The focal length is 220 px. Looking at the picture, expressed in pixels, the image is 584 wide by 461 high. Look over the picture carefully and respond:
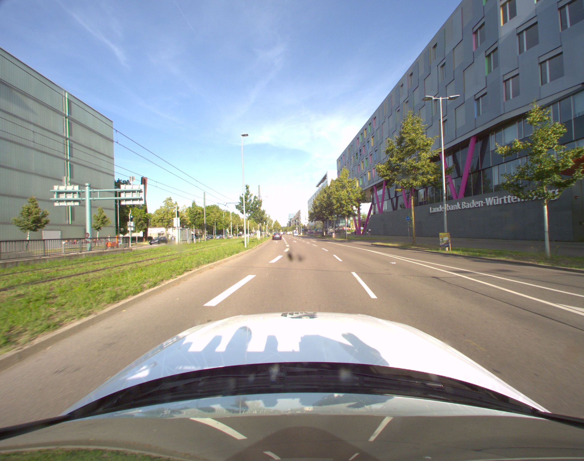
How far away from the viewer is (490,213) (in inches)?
914

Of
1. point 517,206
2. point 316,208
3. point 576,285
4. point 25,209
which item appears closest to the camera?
point 576,285

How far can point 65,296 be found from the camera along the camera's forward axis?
5.07 m

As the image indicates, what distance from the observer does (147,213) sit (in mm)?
56658

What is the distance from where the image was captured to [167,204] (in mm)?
56477

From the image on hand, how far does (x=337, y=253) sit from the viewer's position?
565 inches

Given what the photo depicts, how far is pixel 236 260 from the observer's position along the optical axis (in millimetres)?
11161

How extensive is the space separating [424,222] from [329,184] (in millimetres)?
20653

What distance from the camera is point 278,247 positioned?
810 inches

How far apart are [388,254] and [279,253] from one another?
678 centimetres

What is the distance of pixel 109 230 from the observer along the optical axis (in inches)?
1786

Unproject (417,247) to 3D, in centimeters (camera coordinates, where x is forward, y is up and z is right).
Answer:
(1691, -141, 943)

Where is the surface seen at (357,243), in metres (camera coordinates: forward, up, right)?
(24.49, -1.63, 6.87)

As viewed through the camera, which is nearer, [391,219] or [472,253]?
[472,253]

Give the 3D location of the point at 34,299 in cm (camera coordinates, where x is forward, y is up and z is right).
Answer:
(478, -151, -573)

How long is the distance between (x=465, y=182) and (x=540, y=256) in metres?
20.3

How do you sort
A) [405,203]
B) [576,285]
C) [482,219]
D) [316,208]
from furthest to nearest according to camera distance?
[316,208]
[405,203]
[482,219]
[576,285]

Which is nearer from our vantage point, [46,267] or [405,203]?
[46,267]

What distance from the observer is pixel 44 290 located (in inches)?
226

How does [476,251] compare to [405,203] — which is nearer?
[476,251]

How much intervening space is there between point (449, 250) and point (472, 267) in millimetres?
6585

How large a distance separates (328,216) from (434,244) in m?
39.2

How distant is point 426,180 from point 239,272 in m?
17.3
